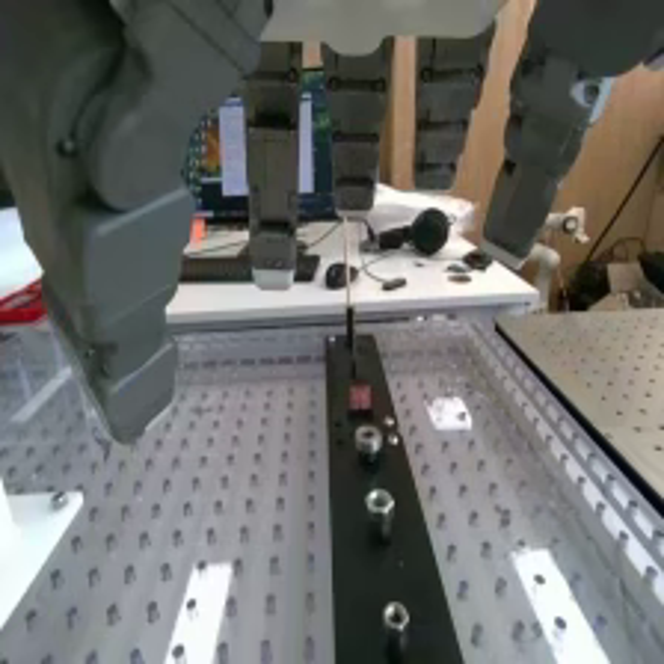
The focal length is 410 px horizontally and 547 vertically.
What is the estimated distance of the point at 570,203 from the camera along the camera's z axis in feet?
9.242

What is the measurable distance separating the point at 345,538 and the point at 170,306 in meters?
0.763

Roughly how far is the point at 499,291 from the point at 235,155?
2.575 feet

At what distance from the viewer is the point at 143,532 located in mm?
302

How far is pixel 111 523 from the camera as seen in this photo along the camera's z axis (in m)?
0.309

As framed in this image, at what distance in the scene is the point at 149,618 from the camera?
0.246m

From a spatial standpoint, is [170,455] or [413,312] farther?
[413,312]

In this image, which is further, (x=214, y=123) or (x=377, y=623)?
(x=214, y=123)

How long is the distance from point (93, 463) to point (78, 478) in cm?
1.7

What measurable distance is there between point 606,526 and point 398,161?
2441 millimetres

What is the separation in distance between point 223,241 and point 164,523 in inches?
45.64

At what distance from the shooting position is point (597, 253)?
292.4cm

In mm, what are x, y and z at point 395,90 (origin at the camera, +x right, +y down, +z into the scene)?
(359, -1095, 2448)

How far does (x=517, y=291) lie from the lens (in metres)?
0.924

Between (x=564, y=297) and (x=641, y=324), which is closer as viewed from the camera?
(x=641, y=324)

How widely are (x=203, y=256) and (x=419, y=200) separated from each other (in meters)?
0.689

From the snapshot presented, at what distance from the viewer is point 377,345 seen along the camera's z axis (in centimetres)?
55.1

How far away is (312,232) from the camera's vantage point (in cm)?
141.0

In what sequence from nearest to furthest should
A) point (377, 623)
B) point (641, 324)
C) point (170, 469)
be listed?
point (377, 623) → point (170, 469) → point (641, 324)

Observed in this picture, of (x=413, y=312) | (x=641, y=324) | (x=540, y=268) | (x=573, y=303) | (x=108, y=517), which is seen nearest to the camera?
(x=108, y=517)

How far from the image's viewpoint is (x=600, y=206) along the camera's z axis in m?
2.842

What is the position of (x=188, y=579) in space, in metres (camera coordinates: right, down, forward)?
(-0.098, 0.124, 0.267)

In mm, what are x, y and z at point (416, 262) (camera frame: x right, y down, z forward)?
(223, -143, 1134)
